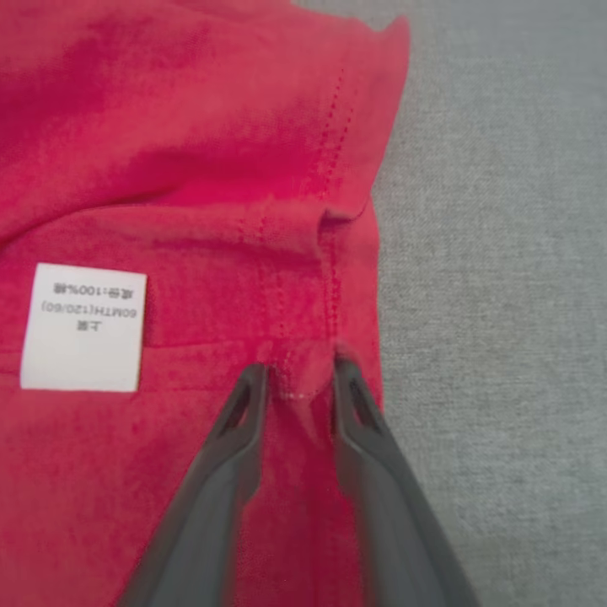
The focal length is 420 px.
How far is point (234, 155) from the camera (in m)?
0.104
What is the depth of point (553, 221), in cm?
12.2
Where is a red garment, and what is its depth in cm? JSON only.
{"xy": [146, 137], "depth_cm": 10.0}
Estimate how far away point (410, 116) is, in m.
0.129
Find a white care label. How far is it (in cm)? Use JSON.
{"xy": [86, 313], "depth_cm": 10.1}
